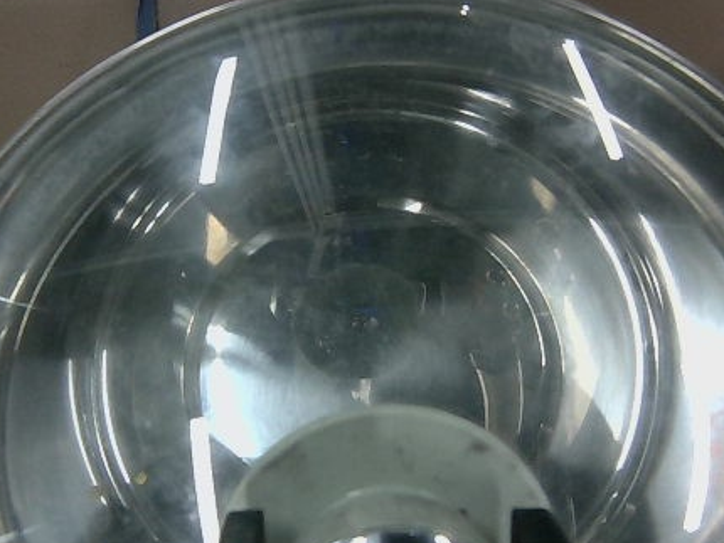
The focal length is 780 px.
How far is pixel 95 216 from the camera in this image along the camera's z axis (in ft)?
0.642

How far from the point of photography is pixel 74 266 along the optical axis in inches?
7.88

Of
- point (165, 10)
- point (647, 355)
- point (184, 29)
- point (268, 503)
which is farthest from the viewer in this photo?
point (165, 10)

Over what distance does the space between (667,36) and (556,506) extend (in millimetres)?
181

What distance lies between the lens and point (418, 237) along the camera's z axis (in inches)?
9.71

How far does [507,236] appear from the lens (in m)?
0.246

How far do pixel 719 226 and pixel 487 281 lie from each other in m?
0.078

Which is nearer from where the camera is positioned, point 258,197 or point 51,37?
point 258,197

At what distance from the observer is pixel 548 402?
0.262 metres

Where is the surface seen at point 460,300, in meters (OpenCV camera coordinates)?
(0.032, 0.009, 0.256)

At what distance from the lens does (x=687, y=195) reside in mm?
194

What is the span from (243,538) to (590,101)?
0.414 ft

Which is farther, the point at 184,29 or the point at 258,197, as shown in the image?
the point at 258,197

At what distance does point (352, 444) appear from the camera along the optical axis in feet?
0.504

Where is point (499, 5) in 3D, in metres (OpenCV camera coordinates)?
(0.030, -0.059, 0.174)

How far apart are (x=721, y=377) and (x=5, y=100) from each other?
266 mm

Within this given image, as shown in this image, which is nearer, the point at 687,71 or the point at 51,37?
the point at 687,71

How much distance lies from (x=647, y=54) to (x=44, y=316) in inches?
6.33

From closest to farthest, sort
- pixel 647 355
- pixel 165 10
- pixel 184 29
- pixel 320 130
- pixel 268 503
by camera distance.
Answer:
pixel 268 503
pixel 184 29
pixel 320 130
pixel 647 355
pixel 165 10

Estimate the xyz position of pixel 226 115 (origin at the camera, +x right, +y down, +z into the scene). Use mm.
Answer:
(-34, -39, 194)

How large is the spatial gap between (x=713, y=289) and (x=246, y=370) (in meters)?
0.136

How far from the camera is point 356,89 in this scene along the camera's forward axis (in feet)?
0.643

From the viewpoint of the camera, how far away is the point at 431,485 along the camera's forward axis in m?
0.149
